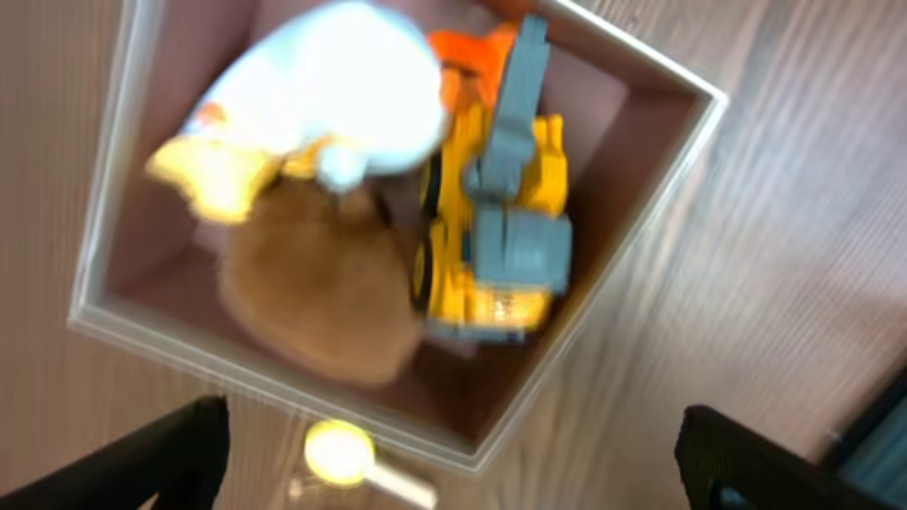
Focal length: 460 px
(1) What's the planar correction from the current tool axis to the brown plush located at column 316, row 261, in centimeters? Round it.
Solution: left by 6 and down by 2
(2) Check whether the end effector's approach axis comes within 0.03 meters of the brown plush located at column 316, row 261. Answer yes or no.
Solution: No.
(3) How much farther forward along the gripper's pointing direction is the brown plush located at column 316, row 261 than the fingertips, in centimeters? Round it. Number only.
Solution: 12
